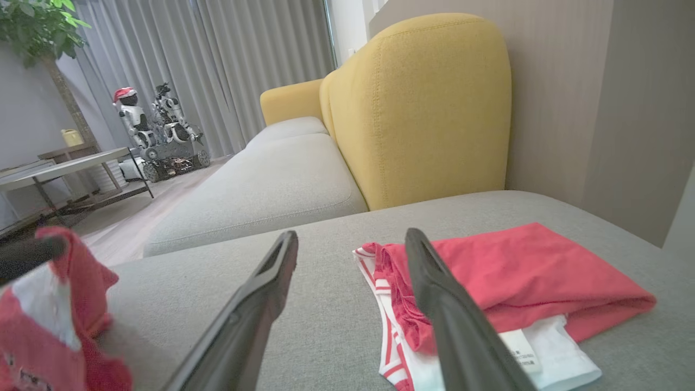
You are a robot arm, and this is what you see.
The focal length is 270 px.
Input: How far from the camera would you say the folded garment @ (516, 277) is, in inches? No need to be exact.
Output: Somewhere near 9 in.
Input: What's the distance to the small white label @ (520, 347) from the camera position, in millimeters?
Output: Approximately 187 mm.
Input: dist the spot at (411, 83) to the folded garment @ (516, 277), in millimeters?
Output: About 401 mm, straight-line.
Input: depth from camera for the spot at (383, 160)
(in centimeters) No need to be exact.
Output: 56 cm.
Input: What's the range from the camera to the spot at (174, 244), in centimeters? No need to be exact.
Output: It's 61 cm away.
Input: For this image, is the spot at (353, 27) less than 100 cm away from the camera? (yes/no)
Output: No
